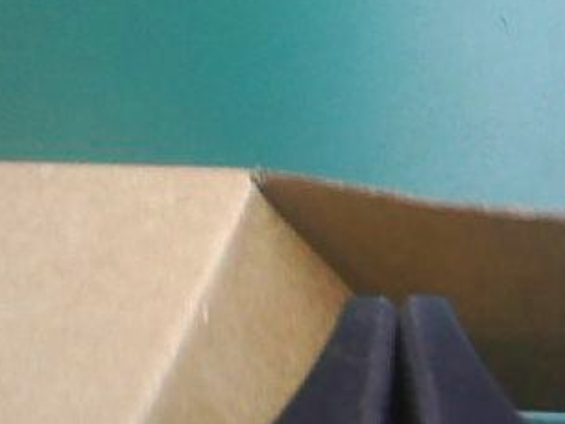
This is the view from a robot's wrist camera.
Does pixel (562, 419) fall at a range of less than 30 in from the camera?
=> yes
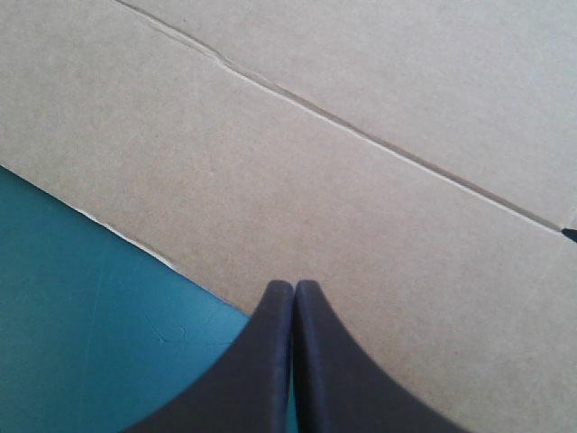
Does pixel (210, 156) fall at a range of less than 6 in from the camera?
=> no
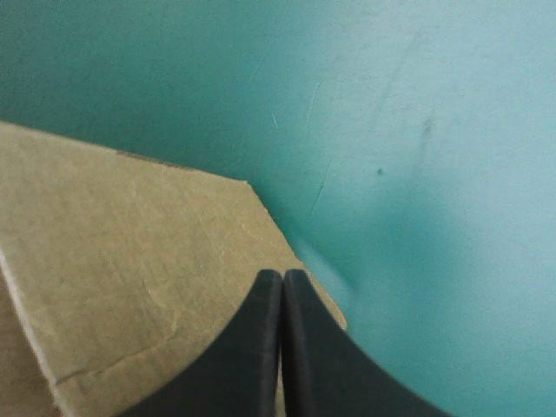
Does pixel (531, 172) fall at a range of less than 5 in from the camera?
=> no
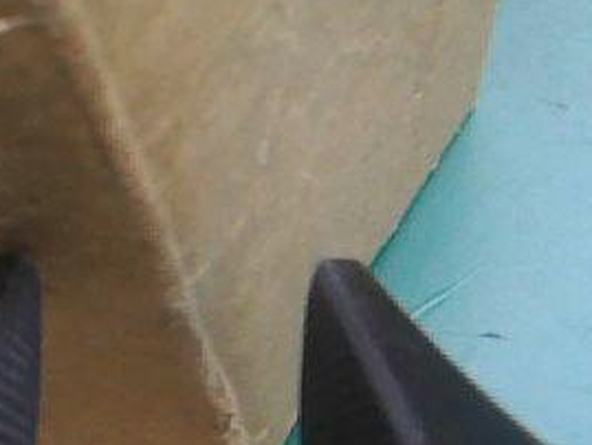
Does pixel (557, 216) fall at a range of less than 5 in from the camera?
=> no
